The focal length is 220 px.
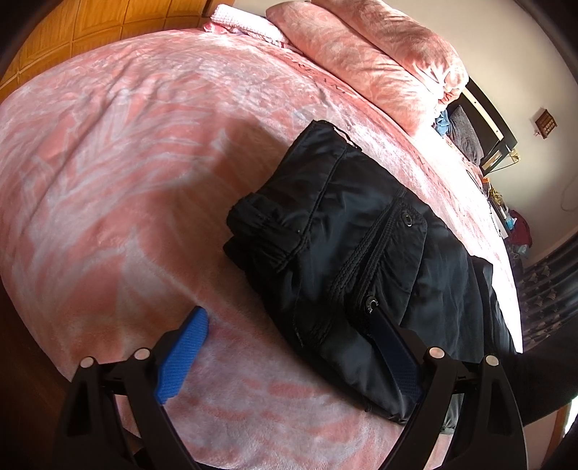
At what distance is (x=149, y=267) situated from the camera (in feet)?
0.35

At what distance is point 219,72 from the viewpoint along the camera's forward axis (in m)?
0.24

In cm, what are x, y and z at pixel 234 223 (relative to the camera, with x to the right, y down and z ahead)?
(-2.6, -1.0, 10.3)

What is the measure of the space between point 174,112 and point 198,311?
187 millimetres

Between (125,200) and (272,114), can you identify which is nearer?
(125,200)

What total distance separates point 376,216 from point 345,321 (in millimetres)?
81

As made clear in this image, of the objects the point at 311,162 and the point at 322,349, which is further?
the point at 311,162

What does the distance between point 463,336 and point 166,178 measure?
285 millimetres

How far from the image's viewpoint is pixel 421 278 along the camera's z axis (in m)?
0.14

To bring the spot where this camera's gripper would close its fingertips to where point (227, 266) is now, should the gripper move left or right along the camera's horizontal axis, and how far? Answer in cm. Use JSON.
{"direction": "left", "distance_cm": 3.7}

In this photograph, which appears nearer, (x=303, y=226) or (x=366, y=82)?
(x=303, y=226)

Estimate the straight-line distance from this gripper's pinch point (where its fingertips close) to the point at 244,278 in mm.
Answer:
30

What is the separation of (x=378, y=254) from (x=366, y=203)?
38 mm

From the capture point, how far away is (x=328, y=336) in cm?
9.9

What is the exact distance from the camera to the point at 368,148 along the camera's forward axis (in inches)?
11.94

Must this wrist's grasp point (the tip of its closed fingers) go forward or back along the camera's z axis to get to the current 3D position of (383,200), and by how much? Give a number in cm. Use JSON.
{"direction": "forward", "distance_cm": 2.7}

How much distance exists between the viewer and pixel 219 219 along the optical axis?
0.464ft

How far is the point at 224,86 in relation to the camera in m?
0.22

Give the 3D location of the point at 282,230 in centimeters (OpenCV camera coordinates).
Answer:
(-0.3, -0.7, 10.3)

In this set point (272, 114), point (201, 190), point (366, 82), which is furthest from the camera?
point (366, 82)

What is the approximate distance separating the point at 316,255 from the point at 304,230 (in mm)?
17

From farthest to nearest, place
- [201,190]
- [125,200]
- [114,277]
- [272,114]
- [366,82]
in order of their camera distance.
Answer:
1. [366,82]
2. [272,114]
3. [201,190]
4. [125,200]
5. [114,277]

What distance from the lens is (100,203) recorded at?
104 mm

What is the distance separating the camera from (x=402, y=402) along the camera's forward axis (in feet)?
0.33

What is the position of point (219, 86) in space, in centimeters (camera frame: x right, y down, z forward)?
(-8.8, -19.9, 21.6)

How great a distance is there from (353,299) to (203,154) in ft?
0.50

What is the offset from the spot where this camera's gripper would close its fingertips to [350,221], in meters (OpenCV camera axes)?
(0.040, -0.050, 0.009)
